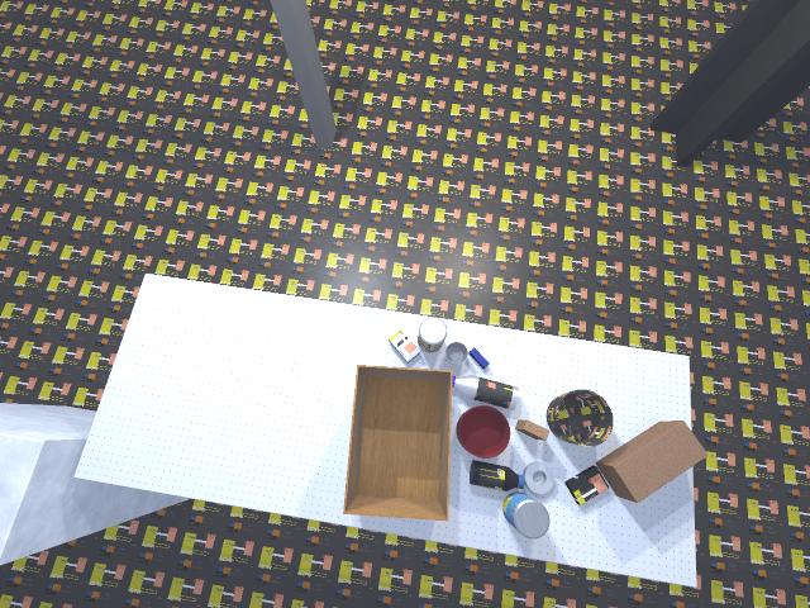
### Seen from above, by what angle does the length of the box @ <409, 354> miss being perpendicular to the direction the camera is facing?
around 50 deg

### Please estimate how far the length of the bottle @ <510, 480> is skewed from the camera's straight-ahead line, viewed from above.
around 79 deg

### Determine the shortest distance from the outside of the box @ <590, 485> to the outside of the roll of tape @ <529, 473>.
around 30 mm

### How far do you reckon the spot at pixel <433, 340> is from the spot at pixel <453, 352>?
around 131 mm

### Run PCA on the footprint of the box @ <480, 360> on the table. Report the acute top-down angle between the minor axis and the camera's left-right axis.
around 41 deg

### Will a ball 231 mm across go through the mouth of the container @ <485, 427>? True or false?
false

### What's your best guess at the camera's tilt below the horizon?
around 74 deg

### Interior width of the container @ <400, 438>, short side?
around 189 mm

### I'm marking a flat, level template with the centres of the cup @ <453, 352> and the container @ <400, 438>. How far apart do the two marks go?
around 237 mm

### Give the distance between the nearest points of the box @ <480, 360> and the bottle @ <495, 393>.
around 25 mm

